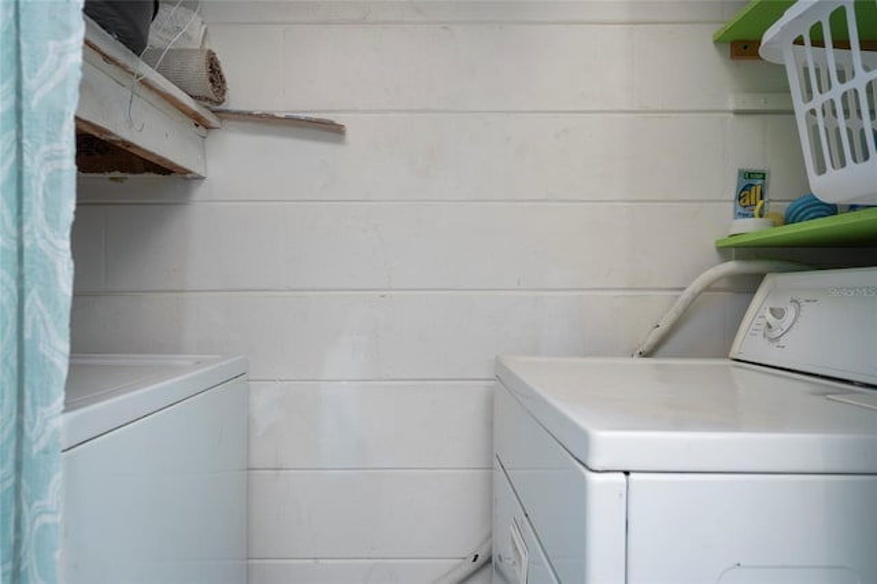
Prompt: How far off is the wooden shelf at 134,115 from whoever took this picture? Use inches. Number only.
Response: 42.1

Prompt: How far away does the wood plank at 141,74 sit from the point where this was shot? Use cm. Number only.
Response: 103.1

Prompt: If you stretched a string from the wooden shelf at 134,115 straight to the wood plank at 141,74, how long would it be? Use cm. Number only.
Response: 7.8

